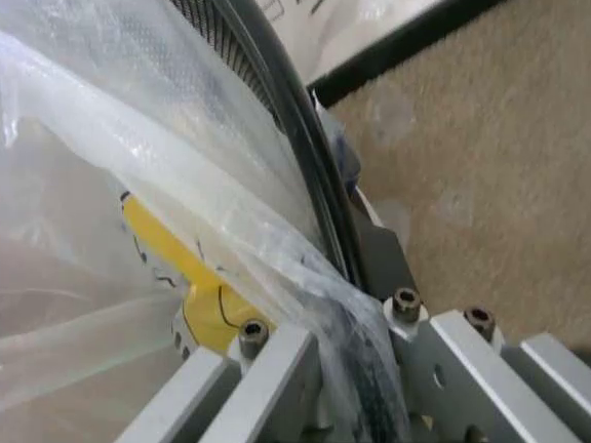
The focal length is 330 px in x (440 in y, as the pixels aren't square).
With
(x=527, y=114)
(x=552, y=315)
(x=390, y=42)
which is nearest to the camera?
(x=552, y=315)

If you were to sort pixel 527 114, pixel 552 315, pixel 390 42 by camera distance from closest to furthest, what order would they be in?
pixel 552 315 < pixel 527 114 < pixel 390 42

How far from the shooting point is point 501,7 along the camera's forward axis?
45.7 centimetres

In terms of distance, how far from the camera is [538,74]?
0.41 meters

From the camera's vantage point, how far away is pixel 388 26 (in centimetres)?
47.2

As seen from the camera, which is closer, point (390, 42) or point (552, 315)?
point (552, 315)

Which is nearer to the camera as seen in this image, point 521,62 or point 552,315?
point 552,315

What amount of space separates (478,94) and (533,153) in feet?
0.30

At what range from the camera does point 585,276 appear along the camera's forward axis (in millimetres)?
342

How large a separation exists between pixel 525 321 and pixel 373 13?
311 millimetres

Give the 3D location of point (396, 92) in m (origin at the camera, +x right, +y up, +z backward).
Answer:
(0.154, 0.147, -0.505)

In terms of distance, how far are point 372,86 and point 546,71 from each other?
22.7 cm

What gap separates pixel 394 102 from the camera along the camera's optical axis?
1.651ft

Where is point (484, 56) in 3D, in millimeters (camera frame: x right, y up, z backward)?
(263, 171, -454)

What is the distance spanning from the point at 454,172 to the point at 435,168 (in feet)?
0.08

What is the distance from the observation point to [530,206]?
1.266 ft

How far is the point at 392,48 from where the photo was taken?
0.49m

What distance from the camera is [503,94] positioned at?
0.43 metres

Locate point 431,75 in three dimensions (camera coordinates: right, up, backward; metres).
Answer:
(0.200, 0.161, -0.485)

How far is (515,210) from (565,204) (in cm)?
4.9

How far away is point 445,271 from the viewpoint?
16.22 inches

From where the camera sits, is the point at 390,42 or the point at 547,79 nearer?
the point at 547,79

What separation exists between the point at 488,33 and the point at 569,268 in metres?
0.26
